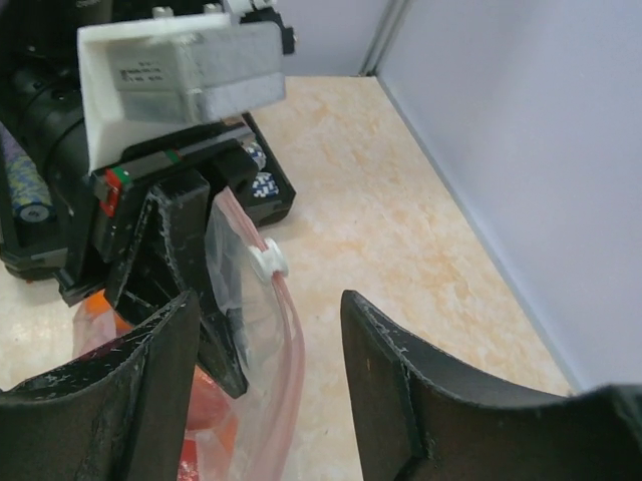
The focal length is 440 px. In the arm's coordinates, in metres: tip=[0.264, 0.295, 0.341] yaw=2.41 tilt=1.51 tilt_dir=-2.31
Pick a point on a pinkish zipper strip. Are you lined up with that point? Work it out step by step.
Pinkish zipper strip: pixel (295, 355)
Going straight down, the gripper lands at: (230, 378)
Offset right in the image ≈ 0.016 m
Offset up in the image ≈ -0.007 m (measured parallel to the ground, though from here the point appears above the landing spot)
Image right, in the arm's axes = (cos(yaw), sin(yaw)) = (cos(2.41), sin(2.41)) = (-0.744, 0.668)
Image up, in the arm's axes = (-sin(yaw), cos(yaw)) = (-0.668, -0.744)
Move = offset right * image right + offset up * image up = 0.016 * (-0.744, 0.668) + (-0.007) * (-0.668, -0.744) = (-0.007, 0.016) m
New position = tip + move = (0.264, 0.295) + (-0.007, 0.016) = (0.257, 0.311) m
Distance to move = sqrt((-0.007)^2 + 0.016^2) = 0.017 m
Lined up (within 0.02 m)? 0.017 < 0.02, so yes
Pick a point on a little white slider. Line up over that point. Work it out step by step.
Little white slider: pixel (269, 260)
Going straight down, the gripper lands at: (230, 378)
Offset right in the image ≈ 0.000 m
Offset up in the image ≈ 0.021 m
Image right, in the arm's axes = (cos(yaw), sin(yaw)) = (cos(2.41), sin(2.41)) = (-0.744, 0.668)
Image up, in the arm's axes = (-sin(yaw), cos(yaw)) = (-0.668, -0.744)
Move = offset right * image right + offset up * image up = 0.000 * (-0.744, 0.668) + 0.021 * (-0.668, -0.744) = (-0.014, -0.016) m
New position = tip + move = (0.264, 0.295) + (-0.014, -0.016) = (0.250, 0.279) m
Distance to move = sqrt((-0.014)^2 + (-0.016)^2) = 0.021 m
Lined up to begin with (within 0.02 m)? 0.021 >= 0.02, so no
